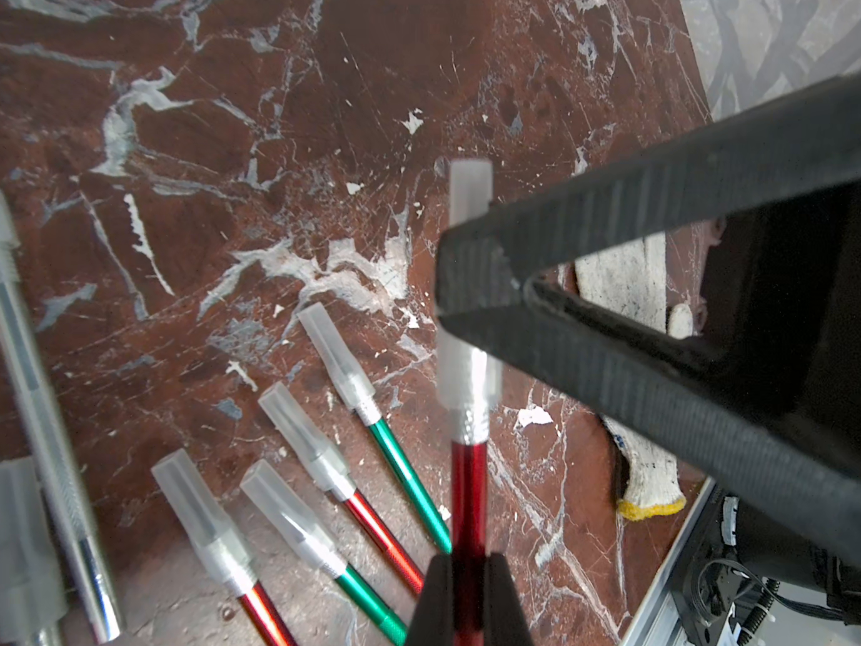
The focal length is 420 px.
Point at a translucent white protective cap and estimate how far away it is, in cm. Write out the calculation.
Position in the image: (297, 522)
Edge pixels: (250, 468), (339, 575)
Size in pixels = √((339 − 250)² + (575 − 468)²) = 139 px
Physical size ≈ 4.9 cm
Depth = focal length × physical size ÷ size in pixels = 420 × 4.9 ÷ 139 = 14.8 cm
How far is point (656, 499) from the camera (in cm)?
28.5
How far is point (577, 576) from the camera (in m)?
0.24
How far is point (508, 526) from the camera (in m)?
0.22
